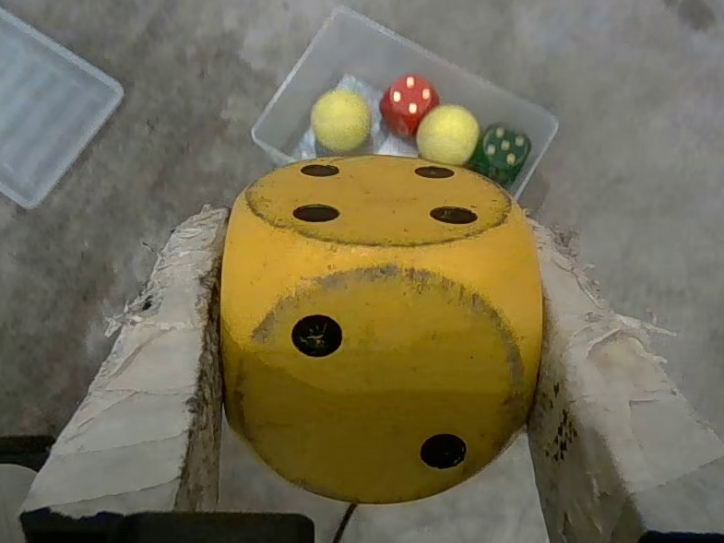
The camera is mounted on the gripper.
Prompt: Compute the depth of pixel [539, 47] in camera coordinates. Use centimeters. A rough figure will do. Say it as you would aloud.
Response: Seventy centimetres

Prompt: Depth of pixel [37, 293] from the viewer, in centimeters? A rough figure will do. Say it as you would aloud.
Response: Sixty-four centimetres

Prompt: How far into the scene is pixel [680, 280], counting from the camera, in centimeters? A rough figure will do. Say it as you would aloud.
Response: Sixty-five centimetres

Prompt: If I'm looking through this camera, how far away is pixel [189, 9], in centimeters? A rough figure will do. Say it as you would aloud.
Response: Seventy-one centimetres

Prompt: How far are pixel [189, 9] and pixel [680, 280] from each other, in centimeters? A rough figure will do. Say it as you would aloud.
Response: Sixty-four centimetres

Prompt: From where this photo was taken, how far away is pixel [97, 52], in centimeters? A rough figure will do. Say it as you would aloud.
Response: Seventy centimetres

